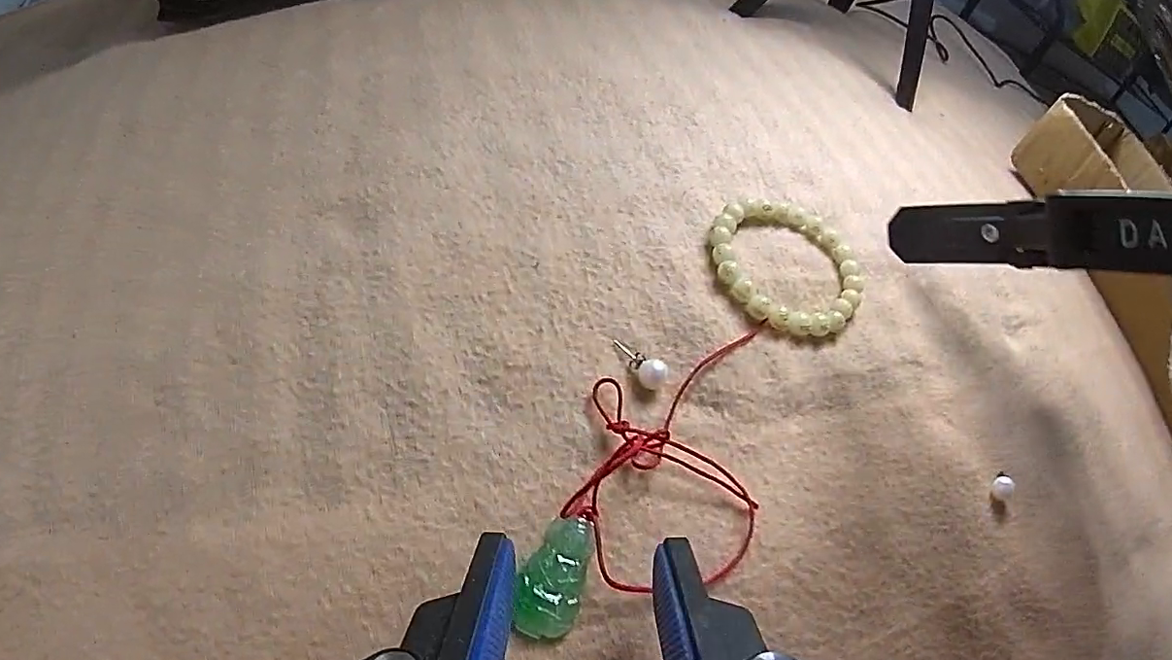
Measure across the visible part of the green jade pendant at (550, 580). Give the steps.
Real size ≈ 2.9 cm
Edges: (536, 638), (566, 518)
Apparent size = √((566 − 536)² + (638 − 518)²) = 124 px
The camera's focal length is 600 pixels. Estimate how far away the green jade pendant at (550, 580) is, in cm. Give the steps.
Distance from the camera = focal length × real size / apparent size = 600 × 2.9 / 124 = 14.0 cm
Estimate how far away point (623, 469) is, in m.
0.149
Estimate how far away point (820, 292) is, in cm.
19.3
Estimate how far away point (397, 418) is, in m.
0.144
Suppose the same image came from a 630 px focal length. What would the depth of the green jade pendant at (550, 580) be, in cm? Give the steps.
Distance from the camera = focal length × real size / apparent size = 630 × 2.9 / 124 = 14.7 cm
